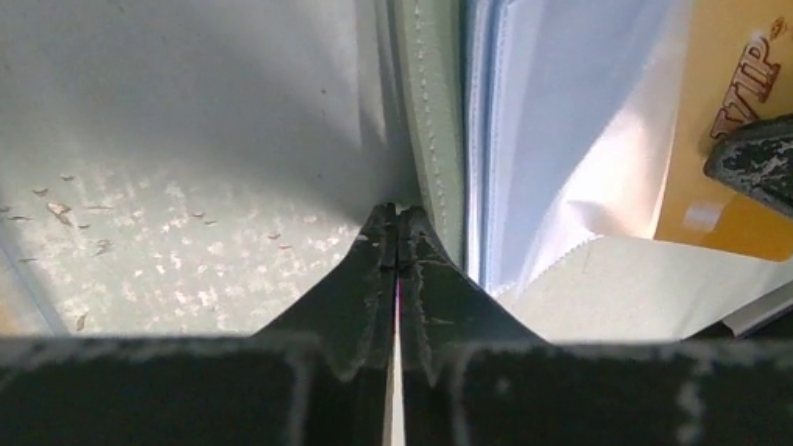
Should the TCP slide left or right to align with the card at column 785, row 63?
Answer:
right
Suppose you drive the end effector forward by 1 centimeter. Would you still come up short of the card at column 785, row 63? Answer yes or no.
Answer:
Yes
